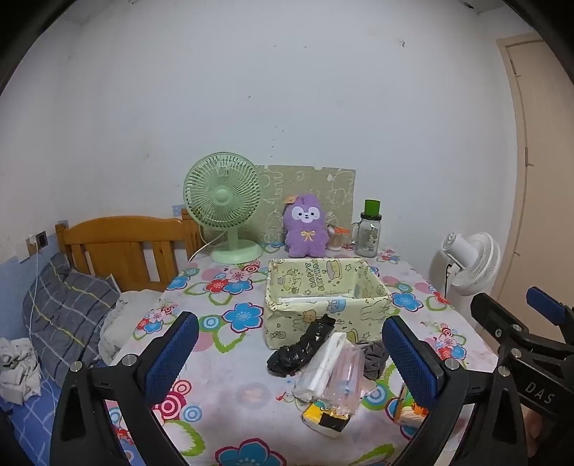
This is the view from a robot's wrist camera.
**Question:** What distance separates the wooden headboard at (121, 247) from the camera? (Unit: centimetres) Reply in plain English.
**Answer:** It's about 76.3 cm away.

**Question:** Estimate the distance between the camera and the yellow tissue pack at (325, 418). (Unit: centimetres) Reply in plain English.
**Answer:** That's 19.9 cm.

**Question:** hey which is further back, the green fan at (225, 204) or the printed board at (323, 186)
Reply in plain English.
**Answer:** The printed board is more distant.

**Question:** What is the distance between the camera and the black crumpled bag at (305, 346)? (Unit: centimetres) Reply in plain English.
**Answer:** It's roughly 27.6 cm from the lens.

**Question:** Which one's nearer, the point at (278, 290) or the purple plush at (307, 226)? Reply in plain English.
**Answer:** The point at (278, 290) is closer to the camera.

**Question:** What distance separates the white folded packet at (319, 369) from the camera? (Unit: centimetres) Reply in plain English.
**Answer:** Maybe 22.1 cm.

